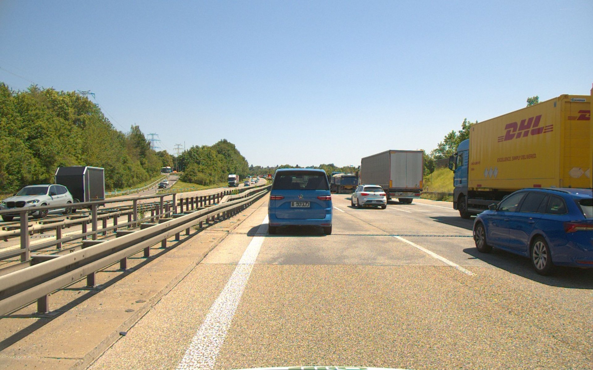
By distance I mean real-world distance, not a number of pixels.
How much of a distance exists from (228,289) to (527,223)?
573 cm

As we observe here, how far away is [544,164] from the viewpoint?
15.5m

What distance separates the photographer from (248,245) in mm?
11521

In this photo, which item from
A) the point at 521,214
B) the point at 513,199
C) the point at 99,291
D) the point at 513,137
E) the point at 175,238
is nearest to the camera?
the point at 99,291

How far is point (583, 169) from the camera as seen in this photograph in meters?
14.4

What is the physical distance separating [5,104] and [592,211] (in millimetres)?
60466

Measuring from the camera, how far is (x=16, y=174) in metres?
53.8

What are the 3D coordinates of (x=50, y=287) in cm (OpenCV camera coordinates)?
(-232, 93, 461)

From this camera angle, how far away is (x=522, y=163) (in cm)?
1699

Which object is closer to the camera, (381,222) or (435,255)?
(435,255)

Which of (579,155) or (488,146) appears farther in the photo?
(488,146)

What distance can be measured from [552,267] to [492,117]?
1224 centimetres

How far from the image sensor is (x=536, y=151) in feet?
52.7

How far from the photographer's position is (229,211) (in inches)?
863

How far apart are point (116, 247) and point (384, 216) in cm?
1690

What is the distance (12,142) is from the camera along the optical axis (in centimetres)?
5226

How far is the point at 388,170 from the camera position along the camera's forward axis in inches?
1506

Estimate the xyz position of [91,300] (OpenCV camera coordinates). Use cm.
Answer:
(-246, 132, 584)

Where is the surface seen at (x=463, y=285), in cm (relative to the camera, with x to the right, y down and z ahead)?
(242, 147, 746)

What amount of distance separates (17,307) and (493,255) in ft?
29.6

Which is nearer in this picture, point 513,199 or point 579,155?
point 513,199

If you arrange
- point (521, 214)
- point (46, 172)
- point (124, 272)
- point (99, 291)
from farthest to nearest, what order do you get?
point (46, 172)
point (521, 214)
point (124, 272)
point (99, 291)

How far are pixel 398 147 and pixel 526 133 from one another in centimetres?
2053
